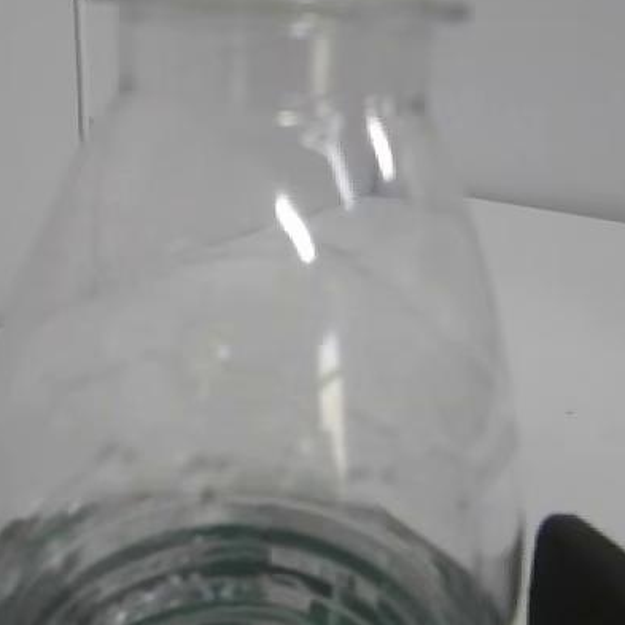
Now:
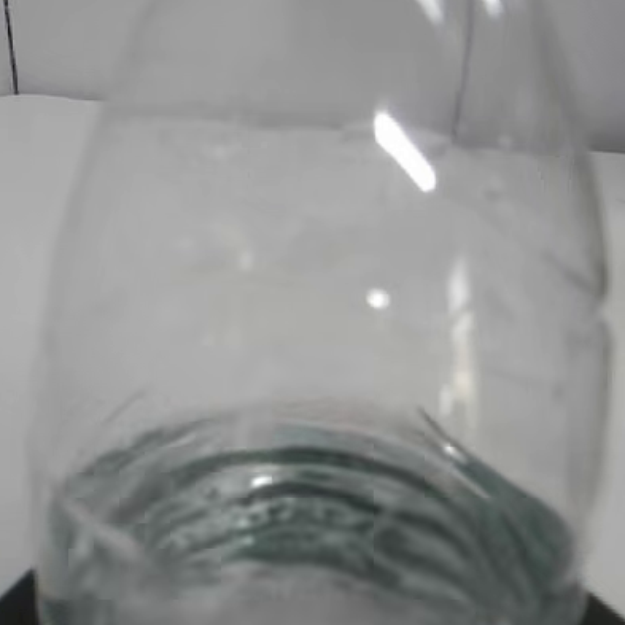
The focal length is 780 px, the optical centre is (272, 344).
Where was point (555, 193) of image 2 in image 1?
out of view
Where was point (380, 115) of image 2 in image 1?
out of view
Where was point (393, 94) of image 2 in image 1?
out of view
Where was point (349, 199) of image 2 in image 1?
out of view
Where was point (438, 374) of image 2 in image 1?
out of view
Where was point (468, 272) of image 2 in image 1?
out of view
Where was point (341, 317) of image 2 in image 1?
out of view
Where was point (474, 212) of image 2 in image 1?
out of view
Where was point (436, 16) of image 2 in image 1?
out of view
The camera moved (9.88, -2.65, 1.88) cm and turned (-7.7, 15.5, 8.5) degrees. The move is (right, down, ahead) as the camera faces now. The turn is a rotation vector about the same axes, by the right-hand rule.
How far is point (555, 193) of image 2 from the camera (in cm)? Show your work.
Match in image 1: out of view, so can't triangulate
Depth ≈ 49.1 cm
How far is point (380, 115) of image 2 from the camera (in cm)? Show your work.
Match in image 1: out of view, so can't triangulate
Depth ≈ 54.0 cm
